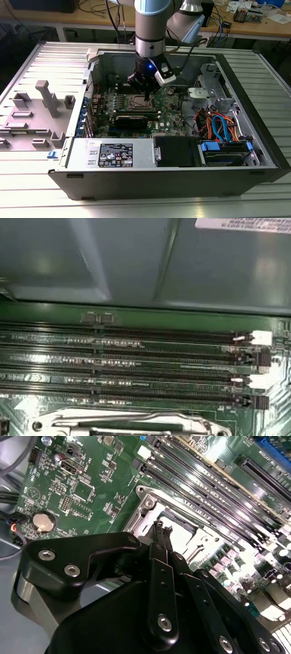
(1) Please determine how far apart the surface at (172, 276) and the surface at (3, 219) are. Use a full sentence.
Solution: The direct distance between the surface at (172, 276) and the surface at (3, 219) works out to 2.3 in.
(2) Is the grey case wall at (78, 220) nearer to the point the photo was taken from than the surface at (165, 330)? Return a boolean.
Solution: True
(3) What's the camera's distance to the surface at (3, 219)? Use a full sentence.
Solution: The camera is separated from the surface at (3, 219) by 3.9 in.
(4) Depth reading at the surface at (172, 276)? Use a full sentence.
Solution: The distance from the camera to the surface at (172, 276) is 5.3 in.
(5) Estimate depth: the surface at (220, 346). Use a full sentence.
Solution: Along the camera's viewing axis, the surface at (220, 346) is 7.3 in out.
(6) dist the surface at (120, 237) to the grey case wall at (78, 220)? Use a full sentence.
Solution: The surface at (120, 237) and the grey case wall at (78, 220) are 0.5 in apart.
(7) please estimate depth for the surface at (234, 285)
Use a full sentence.
Solution: From where the picture was taken, the surface at (234, 285) is about 5.7 in away.
(8) The surface at (120, 237): less than 1.6 in from camera? Return a boolean.
Solution: False
